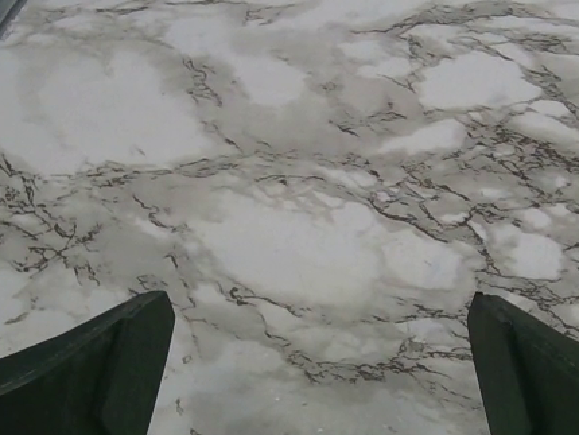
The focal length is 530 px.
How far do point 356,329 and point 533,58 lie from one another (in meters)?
0.17

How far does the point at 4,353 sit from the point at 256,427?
0.10 metres

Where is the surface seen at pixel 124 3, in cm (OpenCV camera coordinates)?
(-9.6, -12.5, 32.4)

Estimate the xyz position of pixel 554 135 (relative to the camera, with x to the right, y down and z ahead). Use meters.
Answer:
(0.120, -0.038, 0.231)

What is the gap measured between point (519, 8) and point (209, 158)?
0.18m

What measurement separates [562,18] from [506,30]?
3.1 cm

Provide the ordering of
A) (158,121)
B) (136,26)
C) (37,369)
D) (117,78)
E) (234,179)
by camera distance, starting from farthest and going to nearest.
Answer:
(136,26) → (117,78) → (158,121) → (234,179) → (37,369)

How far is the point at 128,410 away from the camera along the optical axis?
0.12 m

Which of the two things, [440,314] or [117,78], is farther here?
[117,78]

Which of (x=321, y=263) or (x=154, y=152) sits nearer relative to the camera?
(x=321, y=263)

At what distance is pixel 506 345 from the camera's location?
0.376 feet

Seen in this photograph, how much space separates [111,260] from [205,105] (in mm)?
91

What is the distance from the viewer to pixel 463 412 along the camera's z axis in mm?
173

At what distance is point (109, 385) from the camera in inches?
4.49

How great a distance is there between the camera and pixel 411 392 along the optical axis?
0.18m

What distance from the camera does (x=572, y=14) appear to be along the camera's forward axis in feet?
0.89

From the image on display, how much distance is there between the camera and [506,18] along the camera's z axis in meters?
0.28

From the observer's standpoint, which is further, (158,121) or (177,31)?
(177,31)

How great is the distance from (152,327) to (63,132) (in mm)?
168

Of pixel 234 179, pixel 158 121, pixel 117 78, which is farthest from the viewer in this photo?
pixel 117 78

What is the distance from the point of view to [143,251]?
0.748 feet

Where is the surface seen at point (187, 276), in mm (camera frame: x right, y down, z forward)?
(-41, 24, 218)

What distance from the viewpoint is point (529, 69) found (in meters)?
0.25
